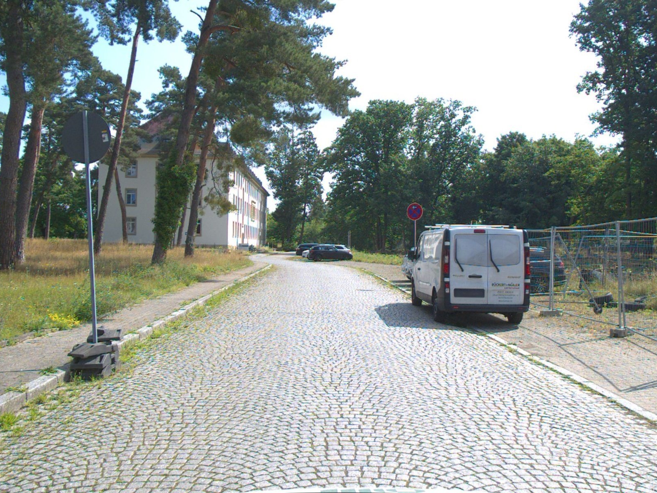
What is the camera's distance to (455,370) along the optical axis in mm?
7855

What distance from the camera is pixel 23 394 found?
6.36m

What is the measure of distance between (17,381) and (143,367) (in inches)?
60.1

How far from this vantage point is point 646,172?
65.7m

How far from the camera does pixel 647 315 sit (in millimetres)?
14501

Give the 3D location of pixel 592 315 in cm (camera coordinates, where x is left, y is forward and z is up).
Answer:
(-559, 1399, -140)

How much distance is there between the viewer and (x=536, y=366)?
339 inches

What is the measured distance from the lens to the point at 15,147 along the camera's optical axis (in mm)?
22690

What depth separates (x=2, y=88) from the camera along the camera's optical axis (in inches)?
781

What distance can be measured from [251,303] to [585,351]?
8545mm

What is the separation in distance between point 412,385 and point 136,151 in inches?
2829

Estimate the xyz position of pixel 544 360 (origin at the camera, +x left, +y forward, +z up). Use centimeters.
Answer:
(-305, 934, -153)

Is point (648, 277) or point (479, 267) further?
point (648, 277)

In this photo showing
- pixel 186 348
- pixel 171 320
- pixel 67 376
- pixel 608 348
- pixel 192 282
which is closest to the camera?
pixel 67 376

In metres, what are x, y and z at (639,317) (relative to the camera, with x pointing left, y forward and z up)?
(-6.64, 14.09, -1.45)

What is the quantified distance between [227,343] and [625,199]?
2915 inches

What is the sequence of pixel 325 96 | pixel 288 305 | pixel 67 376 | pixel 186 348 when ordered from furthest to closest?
pixel 325 96, pixel 288 305, pixel 186 348, pixel 67 376

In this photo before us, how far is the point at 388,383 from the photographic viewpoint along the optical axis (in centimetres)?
720

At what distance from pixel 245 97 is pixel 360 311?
12748mm

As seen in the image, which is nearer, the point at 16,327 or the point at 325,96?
the point at 16,327

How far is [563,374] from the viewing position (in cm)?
826

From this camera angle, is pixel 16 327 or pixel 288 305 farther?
pixel 288 305

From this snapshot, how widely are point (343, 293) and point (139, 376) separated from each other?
12.2 metres
